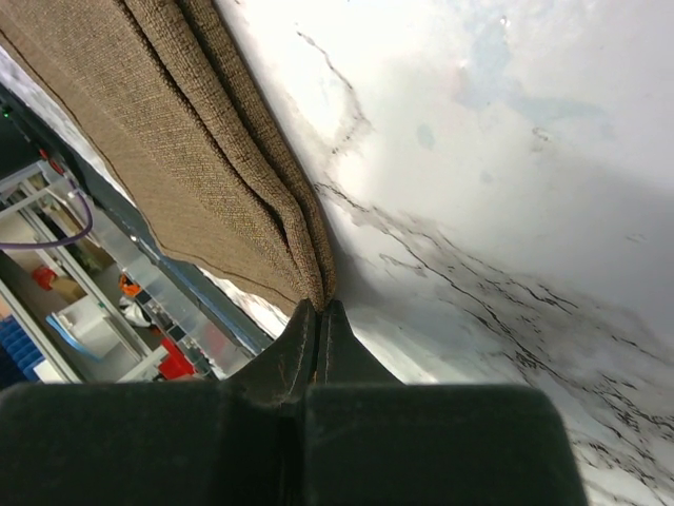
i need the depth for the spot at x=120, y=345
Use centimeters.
approx. 221.8cm

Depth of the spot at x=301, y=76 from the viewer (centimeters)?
approx. 9.3cm

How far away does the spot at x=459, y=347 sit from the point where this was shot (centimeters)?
approx. 12.1cm

